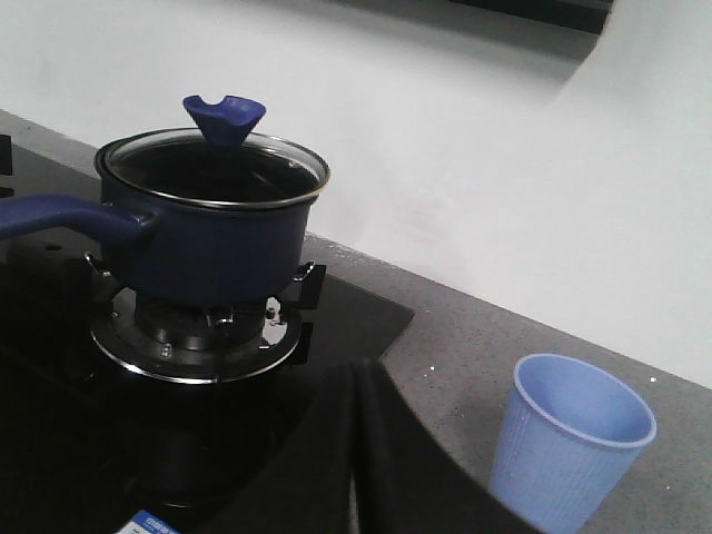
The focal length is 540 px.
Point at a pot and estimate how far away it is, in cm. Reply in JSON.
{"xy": [213, 234], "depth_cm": 36.9}
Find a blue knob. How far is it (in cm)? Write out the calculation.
Pixel: (225, 117)
Opposite edges: (223, 147), (224, 97)
Apparent size = sqrt((224 - 223)^2 + (147 - 97)^2) = 50 px
True size: about 4.1 cm
Depth = focal length * true size / apparent size = 540 * 4.1 / 50 = 44.3 cm
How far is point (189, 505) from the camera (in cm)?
32.3
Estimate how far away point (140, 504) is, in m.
0.318
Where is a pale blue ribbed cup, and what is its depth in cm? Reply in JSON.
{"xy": [567, 451], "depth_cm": 29.8}
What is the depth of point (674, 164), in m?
0.511
